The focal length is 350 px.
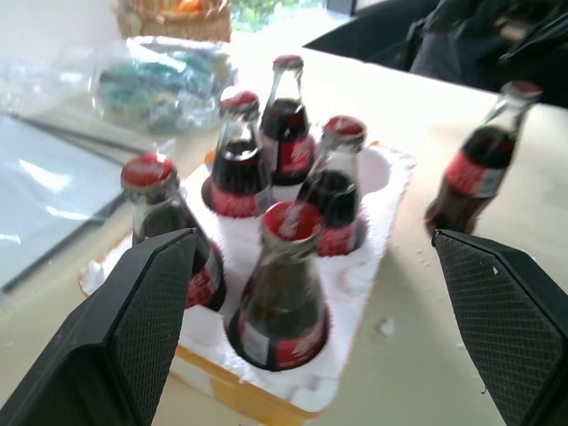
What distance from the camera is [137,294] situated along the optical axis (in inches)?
2.57

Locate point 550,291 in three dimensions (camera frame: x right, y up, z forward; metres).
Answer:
(0.051, -0.015, 0.066)

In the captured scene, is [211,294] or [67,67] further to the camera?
[67,67]

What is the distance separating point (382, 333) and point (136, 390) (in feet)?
0.93

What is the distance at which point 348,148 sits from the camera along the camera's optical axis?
215mm

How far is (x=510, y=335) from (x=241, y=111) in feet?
0.66

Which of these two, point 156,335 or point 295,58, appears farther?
point 295,58

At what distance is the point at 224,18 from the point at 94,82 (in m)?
0.28

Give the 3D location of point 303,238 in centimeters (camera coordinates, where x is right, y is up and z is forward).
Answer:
(0.8, -1.0, 15.1)

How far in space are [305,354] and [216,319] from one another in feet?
0.18

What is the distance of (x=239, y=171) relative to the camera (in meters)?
0.25

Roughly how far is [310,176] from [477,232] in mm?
269

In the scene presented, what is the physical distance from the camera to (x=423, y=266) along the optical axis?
368 millimetres

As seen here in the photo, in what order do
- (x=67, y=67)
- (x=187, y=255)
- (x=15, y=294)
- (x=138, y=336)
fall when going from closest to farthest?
(x=138, y=336), (x=187, y=255), (x=15, y=294), (x=67, y=67)

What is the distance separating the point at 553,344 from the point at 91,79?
21.18 inches

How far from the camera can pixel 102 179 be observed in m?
0.41

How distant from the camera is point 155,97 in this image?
1.518ft

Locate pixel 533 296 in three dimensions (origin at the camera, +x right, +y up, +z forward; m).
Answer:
(0.047, -0.015, 0.065)

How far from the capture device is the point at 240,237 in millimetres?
265

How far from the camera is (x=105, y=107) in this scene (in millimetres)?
470

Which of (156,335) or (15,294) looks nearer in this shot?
(156,335)

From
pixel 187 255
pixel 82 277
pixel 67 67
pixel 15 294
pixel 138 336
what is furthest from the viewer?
pixel 67 67

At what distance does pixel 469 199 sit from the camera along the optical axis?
334 mm
